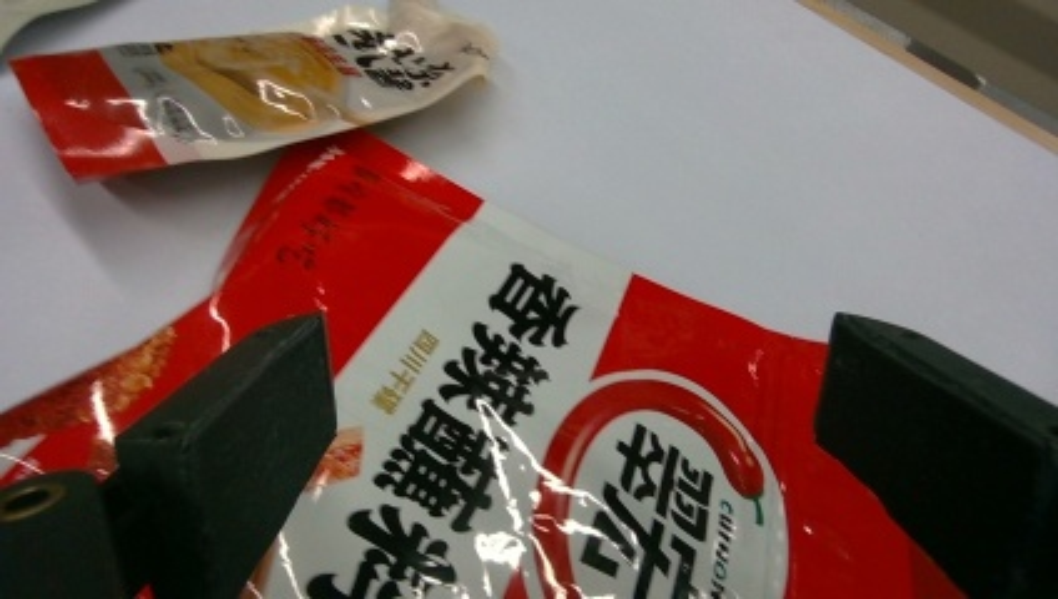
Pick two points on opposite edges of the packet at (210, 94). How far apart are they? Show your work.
Real span ≈ 14.2 cm
Opposite edges: (42, 121), (493, 51)
Span in pixels = sqrt((493 - 42)^2 + (121 - 51)^2) = 456 px
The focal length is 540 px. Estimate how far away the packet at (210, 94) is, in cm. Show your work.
Distance from the camera = focal length * real span / span in pixels = 540 * 14.2 / 456 = 16.8 cm
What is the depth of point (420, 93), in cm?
19.7
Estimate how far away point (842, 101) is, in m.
0.303
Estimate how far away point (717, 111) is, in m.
0.269
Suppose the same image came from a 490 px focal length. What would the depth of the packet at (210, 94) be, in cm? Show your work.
Distance from the camera = focal length * real span / span in pixels = 490 * 14.2 / 456 = 15.3 cm
